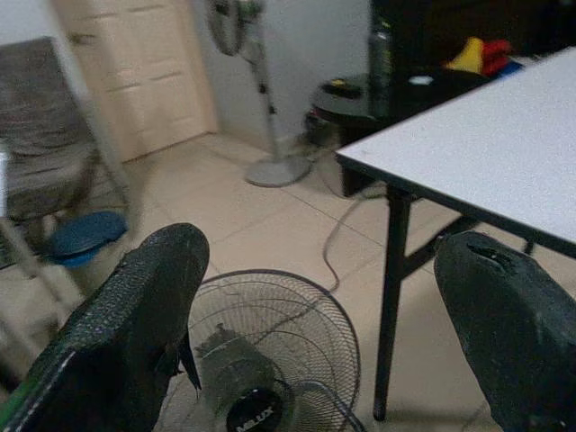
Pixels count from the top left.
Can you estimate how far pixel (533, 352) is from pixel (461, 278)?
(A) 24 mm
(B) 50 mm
(A)

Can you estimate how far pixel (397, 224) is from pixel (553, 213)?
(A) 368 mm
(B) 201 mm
(B)

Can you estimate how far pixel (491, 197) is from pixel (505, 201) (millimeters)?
14 mm

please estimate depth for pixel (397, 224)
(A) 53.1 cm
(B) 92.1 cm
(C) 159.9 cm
(A)

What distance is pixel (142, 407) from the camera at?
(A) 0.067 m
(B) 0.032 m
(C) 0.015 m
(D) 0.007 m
(A)

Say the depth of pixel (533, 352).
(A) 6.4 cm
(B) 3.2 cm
(A)

